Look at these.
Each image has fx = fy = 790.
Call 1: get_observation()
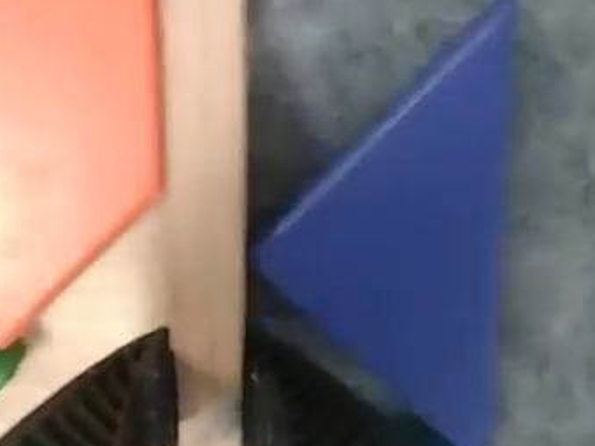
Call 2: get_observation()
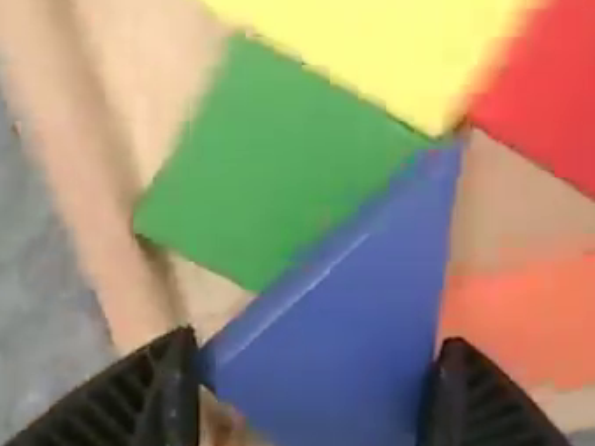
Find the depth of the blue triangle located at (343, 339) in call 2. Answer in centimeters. Around 12.3 centimetres.
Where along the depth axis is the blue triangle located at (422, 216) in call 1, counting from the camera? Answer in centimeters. Approximately 11.7 centimetres.
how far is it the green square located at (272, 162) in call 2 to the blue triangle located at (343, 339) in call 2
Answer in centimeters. ~2.9 centimetres
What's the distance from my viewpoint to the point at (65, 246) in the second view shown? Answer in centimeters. Maybe 13.6 centimetres.
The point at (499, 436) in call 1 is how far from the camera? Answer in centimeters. It's roughly 13.2 centimetres from the lens.
